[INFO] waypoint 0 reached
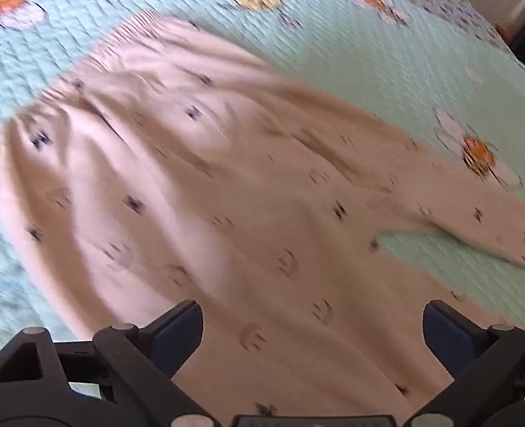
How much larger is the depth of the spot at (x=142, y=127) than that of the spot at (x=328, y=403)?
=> ~6.7 cm.
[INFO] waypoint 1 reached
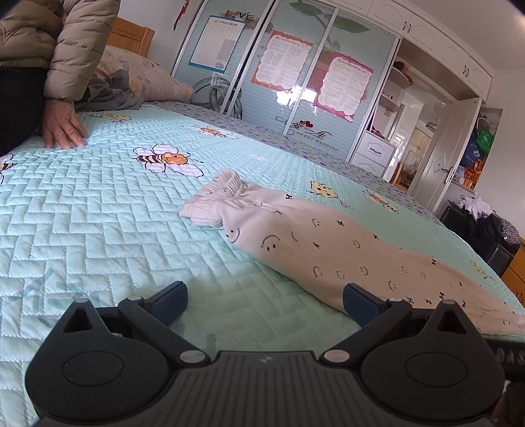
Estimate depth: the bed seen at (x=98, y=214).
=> ~18.3 cm.
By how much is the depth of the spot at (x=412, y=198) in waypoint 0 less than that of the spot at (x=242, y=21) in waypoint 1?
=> 153.1 cm.
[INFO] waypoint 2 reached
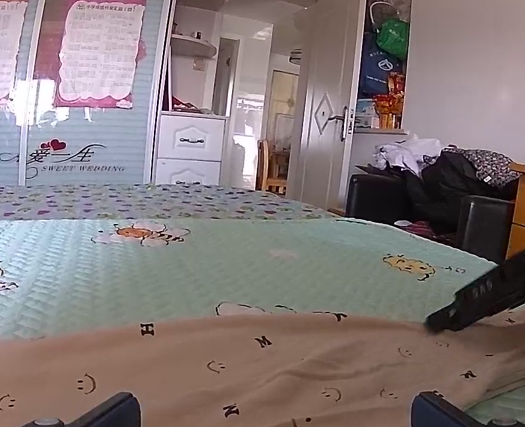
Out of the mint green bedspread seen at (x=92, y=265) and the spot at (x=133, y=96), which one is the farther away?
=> The spot at (x=133, y=96).
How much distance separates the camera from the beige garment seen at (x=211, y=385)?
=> ~25.3 cm.
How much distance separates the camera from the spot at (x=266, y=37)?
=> ~483.6 cm.
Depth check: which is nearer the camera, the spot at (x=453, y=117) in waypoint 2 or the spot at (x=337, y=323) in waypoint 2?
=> The spot at (x=337, y=323) in waypoint 2.
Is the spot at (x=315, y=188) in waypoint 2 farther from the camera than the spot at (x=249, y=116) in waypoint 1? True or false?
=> True.
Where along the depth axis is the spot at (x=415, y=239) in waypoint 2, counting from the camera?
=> ~83.5 cm.
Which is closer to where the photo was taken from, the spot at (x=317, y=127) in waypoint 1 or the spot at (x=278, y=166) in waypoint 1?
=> The spot at (x=278, y=166) in waypoint 1.
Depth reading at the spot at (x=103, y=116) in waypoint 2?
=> ~227.0 cm.
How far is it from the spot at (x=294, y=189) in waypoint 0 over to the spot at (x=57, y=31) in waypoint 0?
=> ~27.9 cm.
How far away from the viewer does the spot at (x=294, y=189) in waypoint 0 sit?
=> ~27.3 cm.
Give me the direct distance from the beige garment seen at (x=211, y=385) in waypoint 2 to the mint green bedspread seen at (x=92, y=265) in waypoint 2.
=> ~31.1 cm.
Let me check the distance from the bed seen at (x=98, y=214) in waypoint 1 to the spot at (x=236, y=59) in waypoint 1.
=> ~252.8 cm.
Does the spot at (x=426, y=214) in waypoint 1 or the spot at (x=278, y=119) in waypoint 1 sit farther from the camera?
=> The spot at (x=278, y=119) in waypoint 1.
